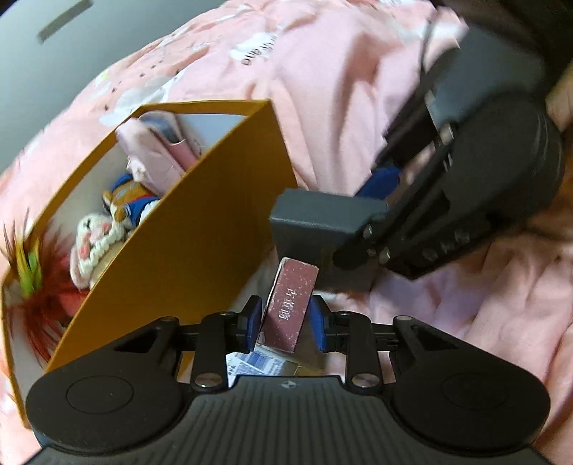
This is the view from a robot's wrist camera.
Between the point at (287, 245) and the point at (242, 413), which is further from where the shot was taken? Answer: point at (287, 245)
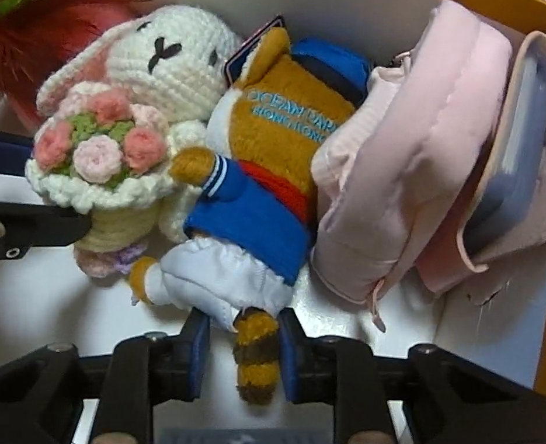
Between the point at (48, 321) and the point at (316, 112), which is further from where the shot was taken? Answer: point at (48, 321)
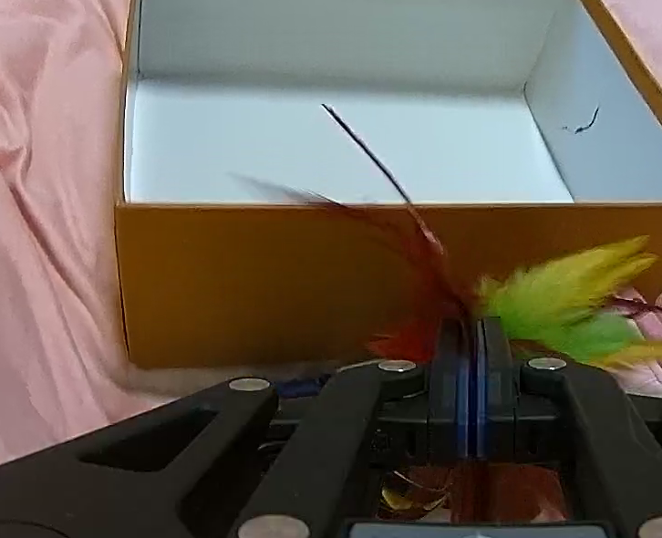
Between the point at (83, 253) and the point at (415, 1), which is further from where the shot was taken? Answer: point at (415, 1)
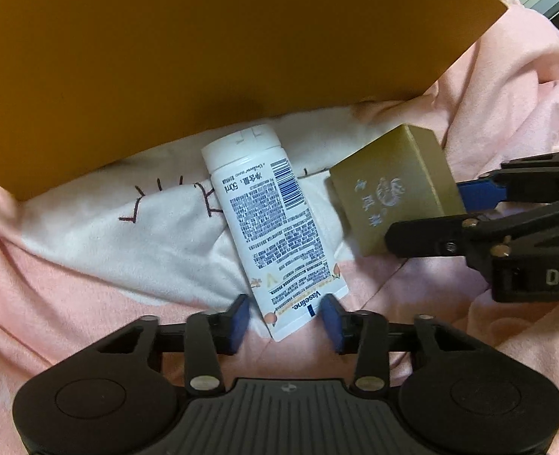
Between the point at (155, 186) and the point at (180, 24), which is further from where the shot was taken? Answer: point at (155, 186)
